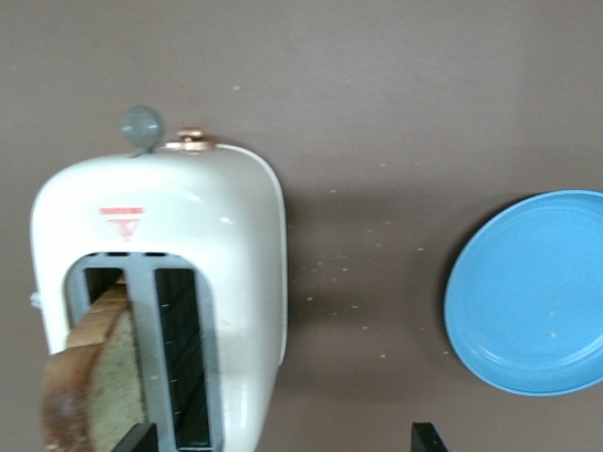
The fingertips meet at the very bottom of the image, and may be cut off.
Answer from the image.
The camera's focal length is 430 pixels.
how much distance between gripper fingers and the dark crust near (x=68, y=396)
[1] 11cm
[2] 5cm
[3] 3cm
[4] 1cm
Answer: [1] 11cm
